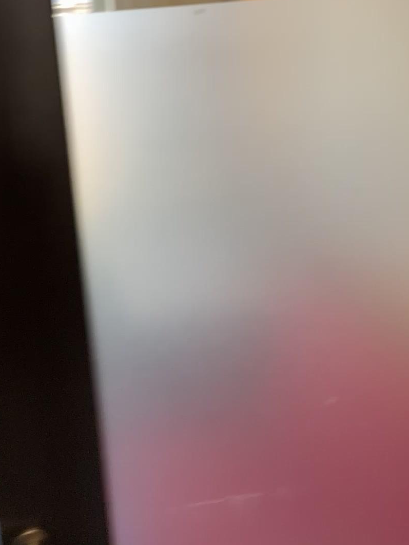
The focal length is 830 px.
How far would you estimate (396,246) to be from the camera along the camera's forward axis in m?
1.20

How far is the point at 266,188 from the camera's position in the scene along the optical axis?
115 cm

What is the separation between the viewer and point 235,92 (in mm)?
1113

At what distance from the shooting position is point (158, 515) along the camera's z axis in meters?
1.21

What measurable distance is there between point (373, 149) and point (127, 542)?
2.15ft

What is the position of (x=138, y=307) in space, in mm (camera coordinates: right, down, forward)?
(-91, 48, 1145)

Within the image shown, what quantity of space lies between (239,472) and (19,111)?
60cm

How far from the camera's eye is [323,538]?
126 centimetres

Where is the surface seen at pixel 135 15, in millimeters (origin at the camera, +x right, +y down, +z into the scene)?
(-92, -343, 1081)

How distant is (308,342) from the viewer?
1.20 metres

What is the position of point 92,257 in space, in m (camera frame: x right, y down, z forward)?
(-0.15, -0.02, 1.12)

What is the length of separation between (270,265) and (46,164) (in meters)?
0.34

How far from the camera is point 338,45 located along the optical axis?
113cm

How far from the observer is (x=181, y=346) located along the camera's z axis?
45.9 inches

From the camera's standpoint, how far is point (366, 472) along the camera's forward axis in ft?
4.13
